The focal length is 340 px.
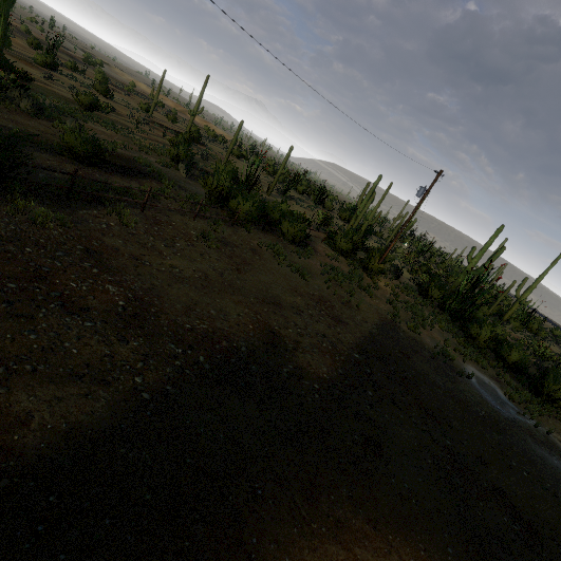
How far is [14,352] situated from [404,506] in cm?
671

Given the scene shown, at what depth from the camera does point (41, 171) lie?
11.5 meters

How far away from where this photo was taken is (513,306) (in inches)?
1531

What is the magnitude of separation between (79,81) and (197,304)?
55967 millimetres

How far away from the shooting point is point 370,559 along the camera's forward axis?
178 inches

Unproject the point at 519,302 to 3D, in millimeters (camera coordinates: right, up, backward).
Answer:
(27630, -2599, -38402)

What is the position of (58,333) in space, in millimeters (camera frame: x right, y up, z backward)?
(-3525, -849, -5430)

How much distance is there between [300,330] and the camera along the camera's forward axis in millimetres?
10341

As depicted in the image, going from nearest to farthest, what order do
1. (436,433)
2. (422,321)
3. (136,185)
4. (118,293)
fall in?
(118,293) → (436,433) → (136,185) → (422,321)

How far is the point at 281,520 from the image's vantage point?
437cm

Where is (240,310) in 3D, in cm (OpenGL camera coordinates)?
(-110, -83, -938)

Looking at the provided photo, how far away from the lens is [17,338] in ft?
16.3

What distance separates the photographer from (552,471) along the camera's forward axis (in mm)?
10645

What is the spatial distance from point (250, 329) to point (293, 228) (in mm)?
10978

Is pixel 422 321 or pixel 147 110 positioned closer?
pixel 422 321

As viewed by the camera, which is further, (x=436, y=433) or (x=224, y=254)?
(x=224, y=254)

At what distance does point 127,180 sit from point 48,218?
294 inches

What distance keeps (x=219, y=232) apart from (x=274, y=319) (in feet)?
20.3

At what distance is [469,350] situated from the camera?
61.0 feet

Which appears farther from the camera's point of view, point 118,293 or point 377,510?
point 118,293

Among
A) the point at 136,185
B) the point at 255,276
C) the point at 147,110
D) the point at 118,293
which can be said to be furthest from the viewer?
the point at 147,110

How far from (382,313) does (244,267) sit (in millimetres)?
8538

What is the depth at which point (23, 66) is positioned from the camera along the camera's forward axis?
3657 centimetres
